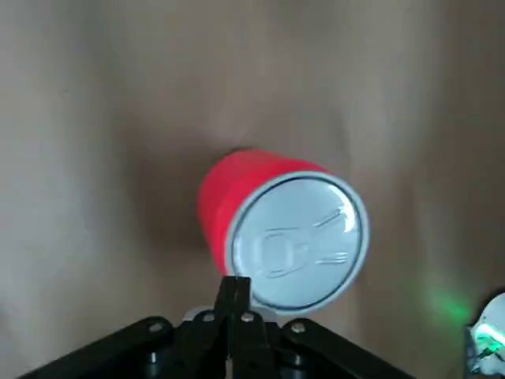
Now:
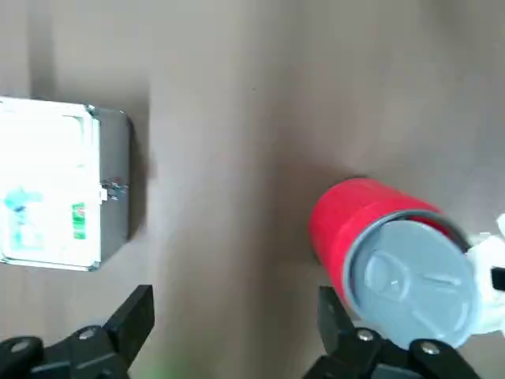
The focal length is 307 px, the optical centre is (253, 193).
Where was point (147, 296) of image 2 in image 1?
on the gripper
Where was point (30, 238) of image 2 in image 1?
out of view
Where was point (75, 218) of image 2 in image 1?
out of view
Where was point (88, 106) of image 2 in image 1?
out of view
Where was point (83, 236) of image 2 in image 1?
out of view
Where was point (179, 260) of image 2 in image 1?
[53, 322]
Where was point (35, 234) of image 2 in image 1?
out of view
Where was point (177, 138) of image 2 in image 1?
out of view
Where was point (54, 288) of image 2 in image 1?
out of view
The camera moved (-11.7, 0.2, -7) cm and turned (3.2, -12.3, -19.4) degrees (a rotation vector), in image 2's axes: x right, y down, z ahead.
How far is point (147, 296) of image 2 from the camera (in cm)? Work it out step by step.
Same point in image 1: it moves with the camera, so can't triangulate
Depth: about 13.8 cm
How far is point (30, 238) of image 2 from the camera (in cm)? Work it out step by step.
Same point in image 1: out of view, so can't triangulate
Depth: about 49.2 cm
